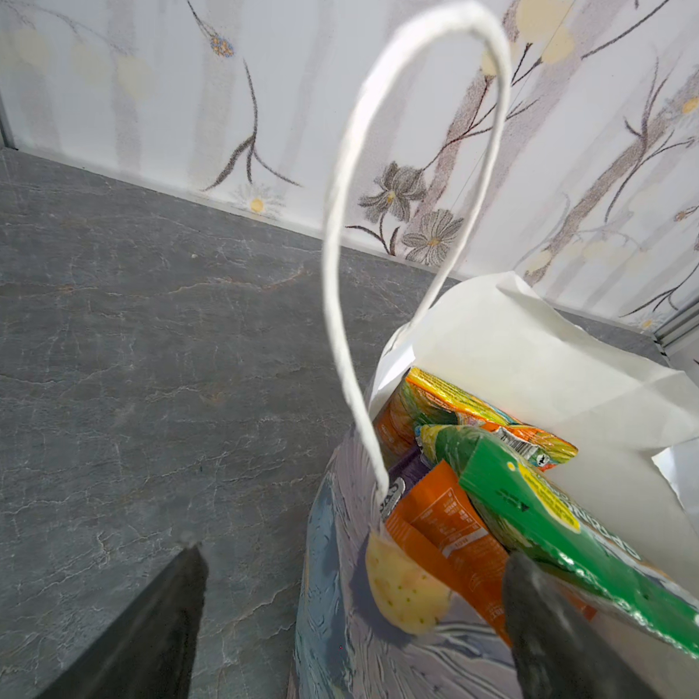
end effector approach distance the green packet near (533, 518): 34 millimeters
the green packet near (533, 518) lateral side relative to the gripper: Right
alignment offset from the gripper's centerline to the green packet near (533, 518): Right 64 millimeters; down 23 millimeters
